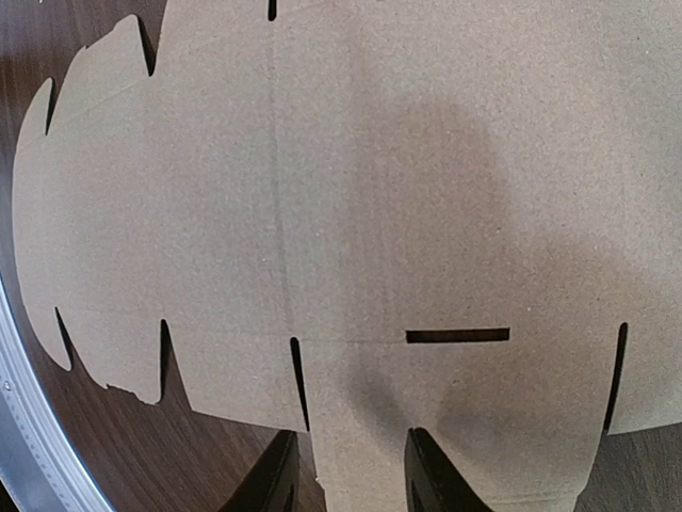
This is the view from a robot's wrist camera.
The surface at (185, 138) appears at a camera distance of 4.9 in.
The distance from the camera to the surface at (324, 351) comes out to 4.3 in.
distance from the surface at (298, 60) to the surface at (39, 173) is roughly 7.9 in
